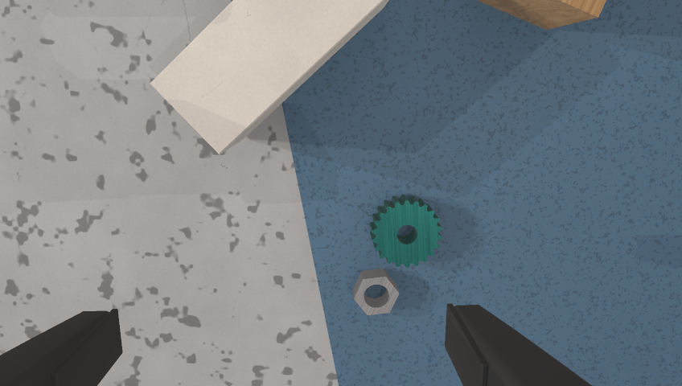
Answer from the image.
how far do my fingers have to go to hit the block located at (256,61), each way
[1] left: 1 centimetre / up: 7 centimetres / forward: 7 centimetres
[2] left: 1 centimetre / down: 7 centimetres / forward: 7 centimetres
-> 1
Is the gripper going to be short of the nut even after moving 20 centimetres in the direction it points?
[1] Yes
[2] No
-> 2
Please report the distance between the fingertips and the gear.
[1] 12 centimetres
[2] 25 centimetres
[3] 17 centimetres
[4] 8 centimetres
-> 1
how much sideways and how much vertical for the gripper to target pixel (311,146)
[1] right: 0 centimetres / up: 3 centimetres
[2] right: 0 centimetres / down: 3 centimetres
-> 1
